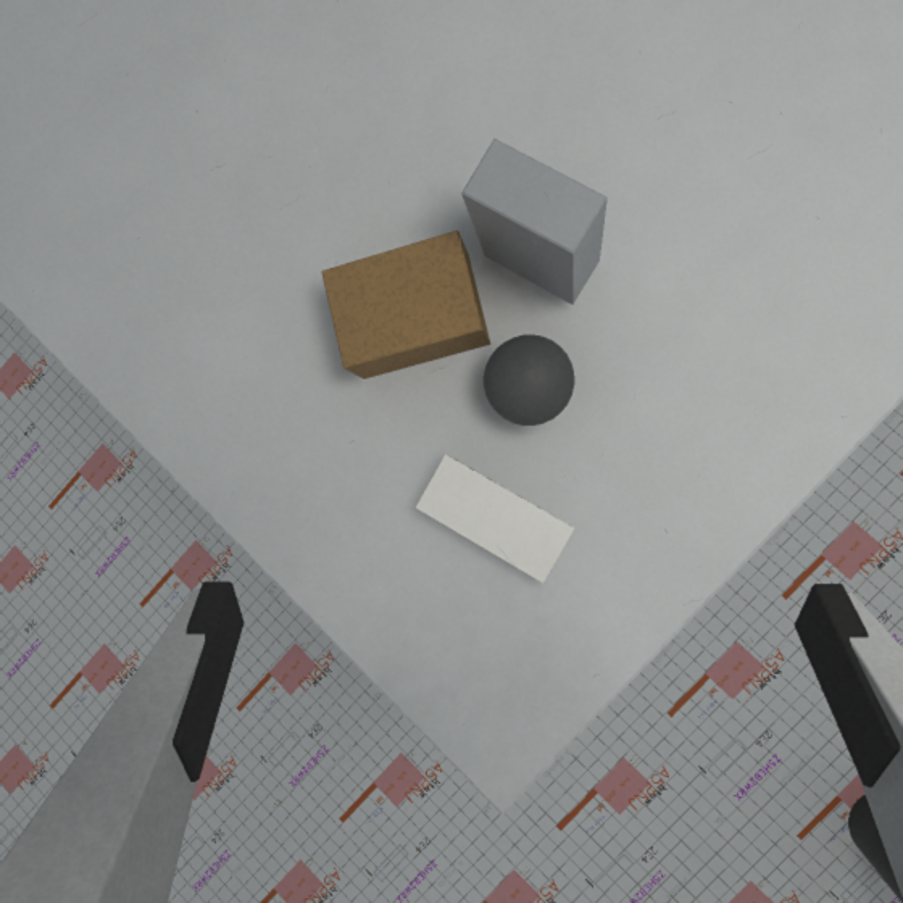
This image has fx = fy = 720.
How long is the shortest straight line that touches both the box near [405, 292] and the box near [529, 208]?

8 millimeters.

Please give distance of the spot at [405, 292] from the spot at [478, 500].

105 millimeters.

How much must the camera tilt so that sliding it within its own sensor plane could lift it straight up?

80°.

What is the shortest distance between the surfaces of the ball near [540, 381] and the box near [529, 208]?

24 millimeters.

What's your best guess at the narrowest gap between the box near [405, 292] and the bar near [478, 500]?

49 millimeters.

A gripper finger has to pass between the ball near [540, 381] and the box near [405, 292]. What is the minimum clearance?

8 millimeters.

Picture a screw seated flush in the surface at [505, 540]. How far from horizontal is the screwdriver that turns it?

90°.

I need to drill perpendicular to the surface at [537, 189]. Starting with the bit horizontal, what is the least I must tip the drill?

90°.

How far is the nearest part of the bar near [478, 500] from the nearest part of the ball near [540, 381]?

30 millimeters.

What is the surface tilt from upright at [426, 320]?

90°.

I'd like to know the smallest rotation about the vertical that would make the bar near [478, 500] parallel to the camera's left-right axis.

30°.

